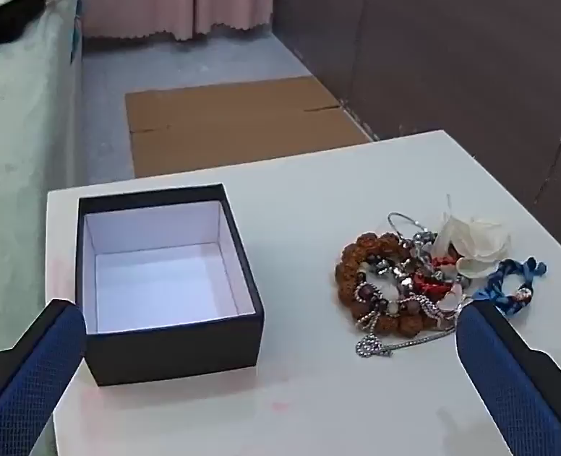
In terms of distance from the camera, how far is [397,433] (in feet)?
0.799

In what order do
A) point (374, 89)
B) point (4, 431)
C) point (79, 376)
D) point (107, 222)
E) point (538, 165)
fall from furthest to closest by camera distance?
point (374, 89) → point (538, 165) → point (107, 222) → point (79, 376) → point (4, 431)

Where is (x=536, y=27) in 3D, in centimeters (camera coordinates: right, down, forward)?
(46.4, -34.3, 64.4)

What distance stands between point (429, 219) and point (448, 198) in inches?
1.59

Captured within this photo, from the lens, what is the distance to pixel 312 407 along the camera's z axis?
0.255 metres

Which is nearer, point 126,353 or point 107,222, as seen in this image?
point 126,353

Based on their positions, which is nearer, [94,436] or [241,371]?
[94,436]

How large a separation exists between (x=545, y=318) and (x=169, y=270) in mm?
294

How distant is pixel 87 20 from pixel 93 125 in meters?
0.532

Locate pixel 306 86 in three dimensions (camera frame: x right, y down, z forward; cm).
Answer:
(8.8, -47.5, 144.8)

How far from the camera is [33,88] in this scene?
509 millimetres

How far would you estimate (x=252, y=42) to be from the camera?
5.570 feet

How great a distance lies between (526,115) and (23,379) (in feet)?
2.831

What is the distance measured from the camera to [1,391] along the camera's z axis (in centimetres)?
6.8

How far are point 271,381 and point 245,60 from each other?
58.76 inches

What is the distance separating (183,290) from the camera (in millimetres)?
305

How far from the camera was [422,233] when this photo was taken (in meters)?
0.342

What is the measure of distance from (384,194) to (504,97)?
1.781 feet

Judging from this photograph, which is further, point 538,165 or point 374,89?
point 374,89

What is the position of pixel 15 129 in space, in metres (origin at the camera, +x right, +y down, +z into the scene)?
(-0.302, -0.104, 0.434)

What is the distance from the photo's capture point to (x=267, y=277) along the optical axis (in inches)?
12.78

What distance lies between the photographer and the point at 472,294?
0.325m

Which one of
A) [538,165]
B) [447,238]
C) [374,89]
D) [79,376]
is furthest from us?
[374,89]
